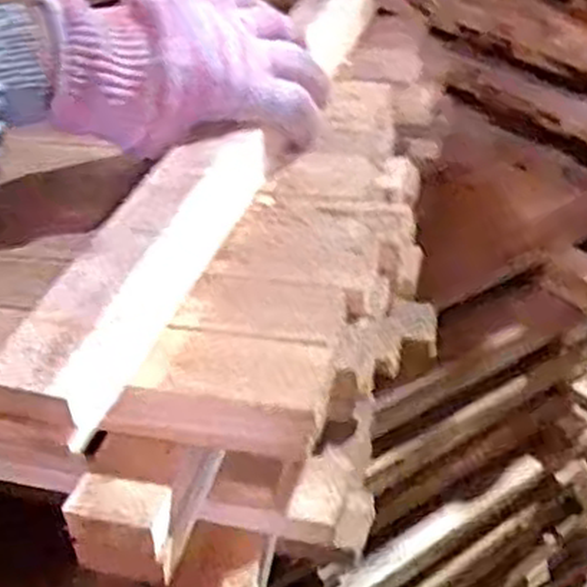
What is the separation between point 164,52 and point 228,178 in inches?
2.93

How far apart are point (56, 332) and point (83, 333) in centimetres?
1.2

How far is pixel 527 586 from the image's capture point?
1128 mm

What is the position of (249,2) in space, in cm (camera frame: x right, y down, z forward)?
(-2.7, -17.6, 52.0)

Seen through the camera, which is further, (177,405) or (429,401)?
(429,401)

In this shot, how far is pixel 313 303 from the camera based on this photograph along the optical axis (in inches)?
16.22

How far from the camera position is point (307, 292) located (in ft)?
1.37

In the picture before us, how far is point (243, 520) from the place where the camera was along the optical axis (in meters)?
0.42

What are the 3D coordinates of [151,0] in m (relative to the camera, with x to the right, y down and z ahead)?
(-0.078, -0.161, 0.473)

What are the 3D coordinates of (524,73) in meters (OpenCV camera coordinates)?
(0.247, -0.235, 0.929)

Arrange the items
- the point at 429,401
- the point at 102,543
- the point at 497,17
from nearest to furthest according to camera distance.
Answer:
the point at 102,543 → the point at 429,401 → the point at 497,17

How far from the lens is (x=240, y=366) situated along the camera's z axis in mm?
380

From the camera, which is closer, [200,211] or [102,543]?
[102,543]

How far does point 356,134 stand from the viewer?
0.56 m

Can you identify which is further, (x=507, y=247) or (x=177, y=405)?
(x=507, y=247)

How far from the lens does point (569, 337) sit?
0.88m

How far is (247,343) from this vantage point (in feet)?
1.29

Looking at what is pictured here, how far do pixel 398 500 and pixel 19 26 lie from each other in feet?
1.89

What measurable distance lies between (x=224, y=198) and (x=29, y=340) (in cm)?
15.3

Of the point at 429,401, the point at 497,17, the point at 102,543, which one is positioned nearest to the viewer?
the point at 102,543

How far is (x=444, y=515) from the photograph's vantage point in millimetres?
894

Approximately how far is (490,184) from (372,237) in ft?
1.63

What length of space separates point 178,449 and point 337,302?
10.3 centimetres
